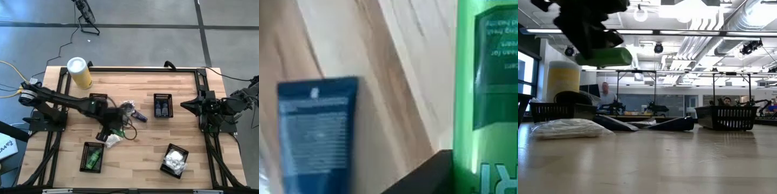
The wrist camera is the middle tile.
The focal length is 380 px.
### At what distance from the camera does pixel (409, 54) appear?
~22.7cm

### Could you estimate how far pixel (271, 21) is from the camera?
~24.4cm

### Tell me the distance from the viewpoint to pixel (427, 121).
~22.3cm

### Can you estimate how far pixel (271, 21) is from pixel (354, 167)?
~9.7cm

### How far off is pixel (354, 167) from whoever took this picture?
~23.0cm

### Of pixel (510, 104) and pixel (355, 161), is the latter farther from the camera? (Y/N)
Y

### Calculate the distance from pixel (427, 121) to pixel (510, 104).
~14.0cm

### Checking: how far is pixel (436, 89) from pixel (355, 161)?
~6.2cm

